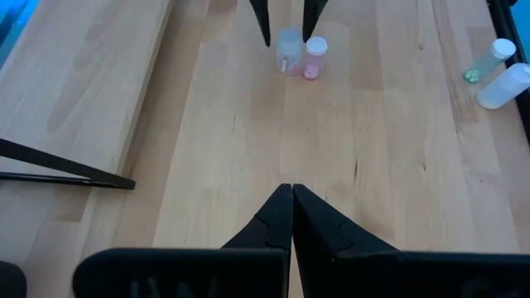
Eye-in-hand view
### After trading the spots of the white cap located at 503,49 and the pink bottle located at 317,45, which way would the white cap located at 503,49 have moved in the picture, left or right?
left

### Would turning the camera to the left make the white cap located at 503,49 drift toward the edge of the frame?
yes

